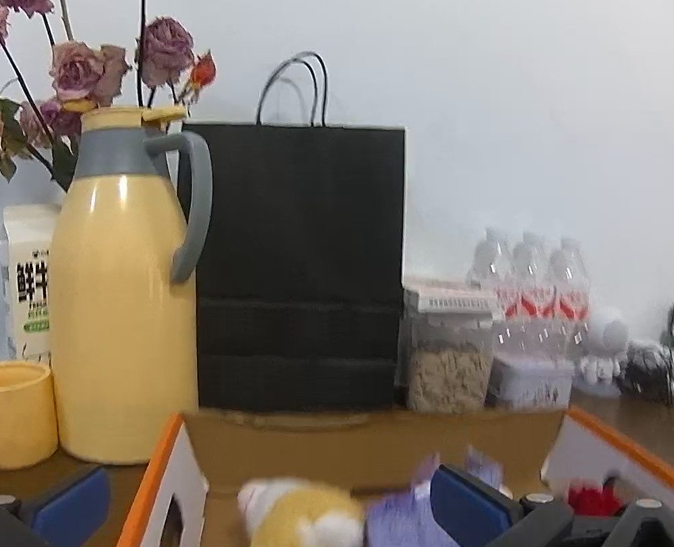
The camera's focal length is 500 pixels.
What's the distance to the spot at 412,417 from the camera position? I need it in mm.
371 mm.
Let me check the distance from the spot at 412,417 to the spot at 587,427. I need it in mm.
148 mm.
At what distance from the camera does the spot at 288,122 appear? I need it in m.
0.641 m.
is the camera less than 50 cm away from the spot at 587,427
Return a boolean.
True
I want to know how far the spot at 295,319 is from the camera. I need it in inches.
21.6 in.
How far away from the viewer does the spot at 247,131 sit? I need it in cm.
54.0 cm.
